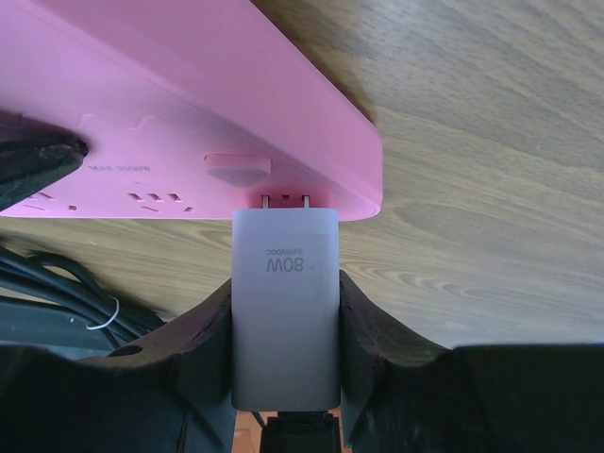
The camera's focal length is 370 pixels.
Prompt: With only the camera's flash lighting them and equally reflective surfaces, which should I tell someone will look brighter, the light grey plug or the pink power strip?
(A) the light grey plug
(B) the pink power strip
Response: (B)

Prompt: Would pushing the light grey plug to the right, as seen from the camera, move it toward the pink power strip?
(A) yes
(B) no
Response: (B)

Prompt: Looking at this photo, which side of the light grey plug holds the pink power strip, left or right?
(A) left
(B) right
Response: (A)

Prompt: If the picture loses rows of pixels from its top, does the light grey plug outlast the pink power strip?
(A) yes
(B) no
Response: (A)

